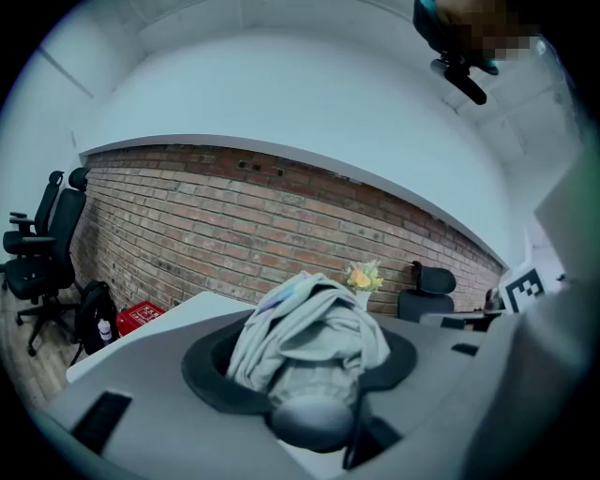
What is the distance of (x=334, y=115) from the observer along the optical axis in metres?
0.522

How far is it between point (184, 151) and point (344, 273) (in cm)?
108.9

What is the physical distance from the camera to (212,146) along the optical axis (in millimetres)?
608

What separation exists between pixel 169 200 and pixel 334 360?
922 millimetres

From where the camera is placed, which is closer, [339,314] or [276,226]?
[339,314]

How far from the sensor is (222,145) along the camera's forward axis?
1.827ft

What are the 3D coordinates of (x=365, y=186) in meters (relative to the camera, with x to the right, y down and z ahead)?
(0.338, -0.276, 0.665)

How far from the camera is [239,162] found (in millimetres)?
619

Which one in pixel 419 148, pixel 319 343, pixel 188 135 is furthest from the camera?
pixel 419 148

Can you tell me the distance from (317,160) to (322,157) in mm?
32

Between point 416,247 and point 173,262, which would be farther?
point 416,247

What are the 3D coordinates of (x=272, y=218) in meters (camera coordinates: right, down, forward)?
(-0.120, -0.093, 0.622)

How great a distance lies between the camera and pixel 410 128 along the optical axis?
563 mm

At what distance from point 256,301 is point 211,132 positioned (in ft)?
2.571

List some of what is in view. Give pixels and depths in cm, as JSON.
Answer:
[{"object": "bundled umbrella", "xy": [308, 338], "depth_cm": 7.4}]

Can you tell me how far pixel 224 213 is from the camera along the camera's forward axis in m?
0.605

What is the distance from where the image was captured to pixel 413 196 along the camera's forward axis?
569 millimetres

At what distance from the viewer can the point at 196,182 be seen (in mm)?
598
